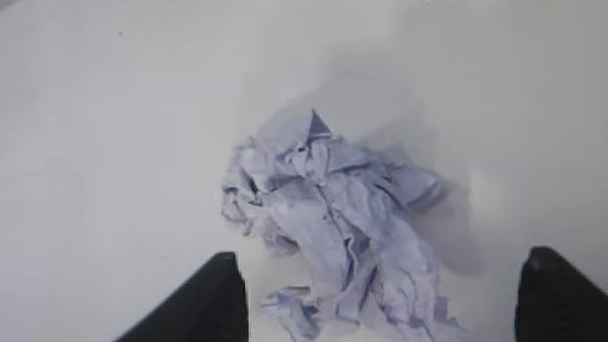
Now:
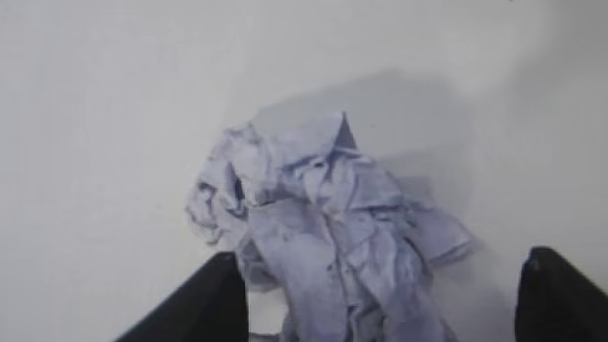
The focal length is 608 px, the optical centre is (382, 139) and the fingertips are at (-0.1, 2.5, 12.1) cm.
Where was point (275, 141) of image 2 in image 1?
[265, 140]
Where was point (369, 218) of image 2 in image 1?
[343, 175]
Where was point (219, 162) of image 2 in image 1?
[234, 169]
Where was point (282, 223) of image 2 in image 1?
[286, 196]
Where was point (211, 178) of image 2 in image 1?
[232, 182]
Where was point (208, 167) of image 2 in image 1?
[227, 175]
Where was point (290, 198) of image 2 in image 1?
[291, 180]
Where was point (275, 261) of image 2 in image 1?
[289, 225]
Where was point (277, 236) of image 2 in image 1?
[285, 206]
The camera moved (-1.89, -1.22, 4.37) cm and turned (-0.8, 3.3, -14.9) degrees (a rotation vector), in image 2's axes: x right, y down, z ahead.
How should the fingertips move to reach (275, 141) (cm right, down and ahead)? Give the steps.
Same point in image 1: (265, 140)
Lens distortion: small
With the camera's turn undone = (265, 140) rotated by (0.8, -3.3, 14.9) degrees = (233, 96)
Shift in y = 96 - 141 = -45 px
Pixels from centre = 96 - 139 = -43 px
Depth = (focal length * move down - pixels from centre * move ahead) / shift = (608 * (-1.22) - (-43) * 4.37) / (-45) = (-741.76 - (-187.91)) / (-45) = -553.85 / (-45) = 12.3 cm
Right of the camera = (x - centre x) * depth / focal length = (275 - 382) * 12.3 / 608 = -2.2 cm
Down from the camera = (y - centre y) * depth / focal length = (141 - 139) * 12.3 / 608 = 0.0 cm
From the fingertips = (right, down, depth) - fingertips = (-2.2, 0.0, 12.3) - (-0.1, 2.5, 12.1) = (-2.1, -2.5, 0.2) cm
Between the fingers? no
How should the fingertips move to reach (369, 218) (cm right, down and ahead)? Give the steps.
Same point in image 1: (343, 175)
Lens distortion: small
With the camera's turn undone = (343, 175) rotated by (0.8, -3.3, 14.9) degrees = (301, 151)
Shift in x = 301 - 369 = -68 px
Pixels from centre = 301 - 382 = -81 px
Depth = (focal length * move right - pixels from centre * move ahead) / shift = (608 * (-1.89) - (-81) * 4.37) / (-68) = (-1149.12 - (-353.97)) / (-68) = -795.15 / (-68) = 11.7 cm
Right of the camera = (x - centre x) * depth / focal length = (369 - 382) * 11.7 / 608 = -0.3 cm
Down from the camera = (y - centre y) * depth / focal length = (218 - 139) * 11.7 / 608 = 1.5 cm
From the fingertips = (right, down, depth) - fingertips = (-0.3, 1.5, 11.7) - (-0.1, 2.5, 12.1) = (-0.2, -1.0, -0.4) cm
Between the fingers? maybe
